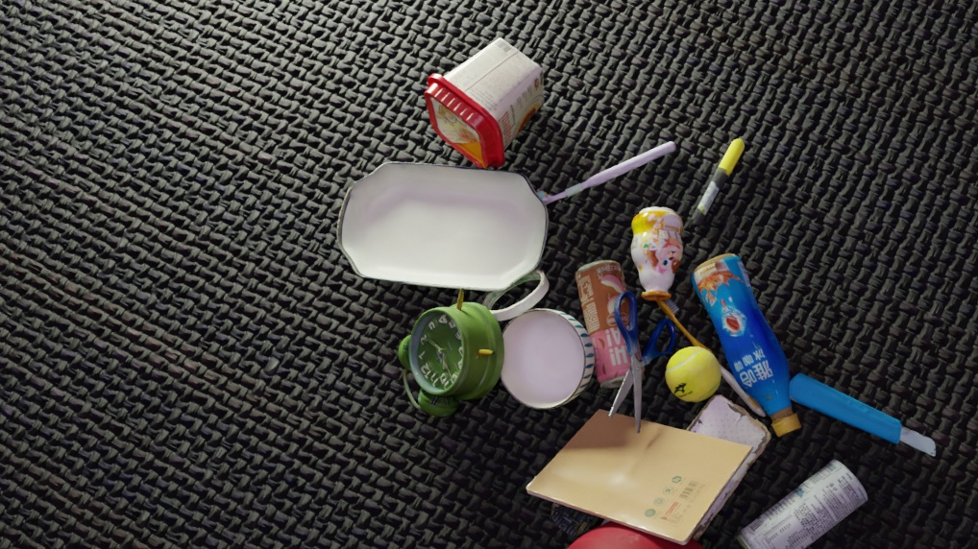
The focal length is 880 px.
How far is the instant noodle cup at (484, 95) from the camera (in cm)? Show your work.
Edge pixels: (518, 49), (449, 144)
True size across the view ≈ 14.7 cm
Size in the image = √((518 - 449)² + (144 - 49)²) = 117 px
Depth = focal length · true size / size in the image = 880 · 14.7 / 117 = 110.6 cm
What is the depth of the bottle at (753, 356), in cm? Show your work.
Edge pixels: (710, 258), (789, 432)
True size across the view ≈ 22.3 cm
Size in the image = √((789 - 710)² + (432 - 258)²) = 191 px
Depth = focal length · true size / size in the image = 880 · 22.3 / 191 = 102.7 cm
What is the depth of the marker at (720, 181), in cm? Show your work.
Edge pixels: (742, 138), (692, 225)
True size across the view ≈ 12.6 cm
Size in the image = √((742 - 692)² + (225 - 138)²) = 100 px
Depth = focal length · true size / size in the image = 880 · 12.6 / 100 = 110.9 cm
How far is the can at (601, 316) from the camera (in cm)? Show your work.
Edge pixels: (591, 262), (616, 387)
True size across the view ≈ 15.3 cm
Size in the image = √((616 - 591)² + (387 - 262)²) = 127 px
Depth = focal length · true size / size in the image = 880 · 15.3 / 127 = 106.0 cm
